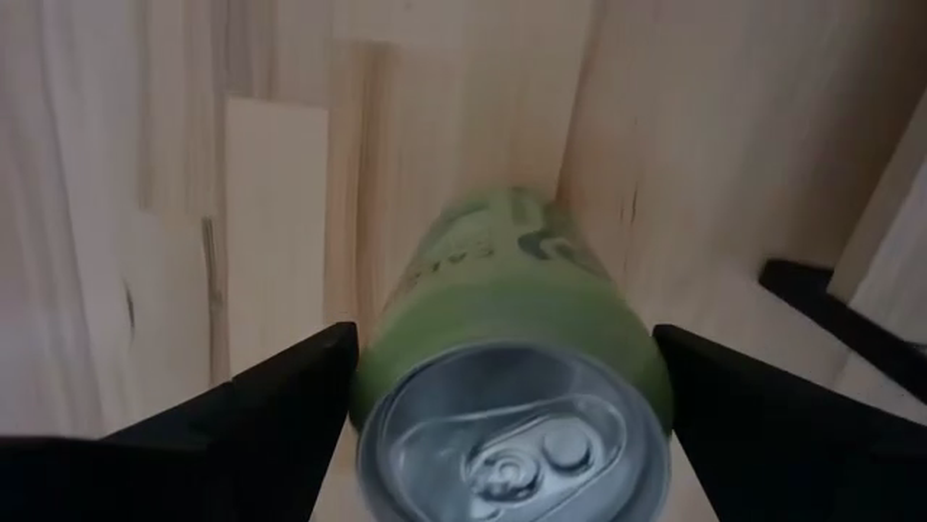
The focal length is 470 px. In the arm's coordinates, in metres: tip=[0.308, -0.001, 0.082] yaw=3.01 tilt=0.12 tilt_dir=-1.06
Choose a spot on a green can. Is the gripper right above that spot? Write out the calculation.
Green can: pixel (507, 306)
Spot straight below the gripper: (510, 347)
Offset right in the picture ≈ -0.001 m
Offset up in the picture ≈ 0.018 m
Picture right, in the arm's axes = (cos(yaw), sin(yaw)) = (cos(3.01), sin(3.01)) = (-0.991, 0.131)
Picture up, in the arm's axes = (-sin(yaw), cos(yaw)) = (-0.131, -0.991)
Move = offset right × picture right + offset up × picture up = -0.001 × (-0.991, 0.131) + 0.018 × (-0.131, -0.991) = (-0.001, -0.018) m
New position = tip + move = (0.308, -0.001) + (-0.001, -0.018) = (0.307, -0.019) m
Length of the move = √((-0.001)² + (-0.018)²) = 0.018 m
Lined up (within 0.02 m)? 0.018 < 0.02, so yes
